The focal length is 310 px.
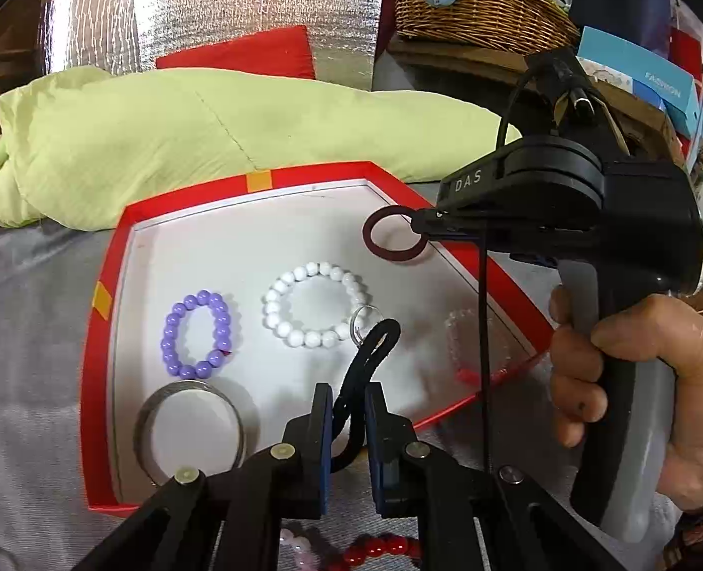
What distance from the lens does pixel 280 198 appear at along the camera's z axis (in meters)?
0.294

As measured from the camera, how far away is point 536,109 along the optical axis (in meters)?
0.660

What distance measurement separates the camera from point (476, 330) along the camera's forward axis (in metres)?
0.186

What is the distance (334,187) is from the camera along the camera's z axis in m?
0.321

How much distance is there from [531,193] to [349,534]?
0.153 metres

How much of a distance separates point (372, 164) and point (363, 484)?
30.0 cm

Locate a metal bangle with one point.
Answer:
(191, 429)

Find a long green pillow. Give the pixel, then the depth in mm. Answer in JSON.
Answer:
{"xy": [193, 134], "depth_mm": 257}

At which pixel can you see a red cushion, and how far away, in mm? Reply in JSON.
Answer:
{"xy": [243, 58], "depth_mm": 591}

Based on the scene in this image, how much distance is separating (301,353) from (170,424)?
0.272 ft

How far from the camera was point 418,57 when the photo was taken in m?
0.679

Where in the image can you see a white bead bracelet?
(316,304)

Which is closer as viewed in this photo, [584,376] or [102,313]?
[584,376]

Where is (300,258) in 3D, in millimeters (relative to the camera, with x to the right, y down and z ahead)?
(-38, -20, 226)

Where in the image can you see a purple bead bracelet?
[195,334]

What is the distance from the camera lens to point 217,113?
26.1 cm

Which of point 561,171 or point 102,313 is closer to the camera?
point 561,171

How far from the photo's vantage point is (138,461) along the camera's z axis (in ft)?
0.350

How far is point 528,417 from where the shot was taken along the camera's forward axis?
147mm

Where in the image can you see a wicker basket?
(485, 4)

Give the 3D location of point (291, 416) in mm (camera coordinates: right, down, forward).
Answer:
(-29, 64, 139)

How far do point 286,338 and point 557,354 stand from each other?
140 mm

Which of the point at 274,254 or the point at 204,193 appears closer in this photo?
the point at 274,254
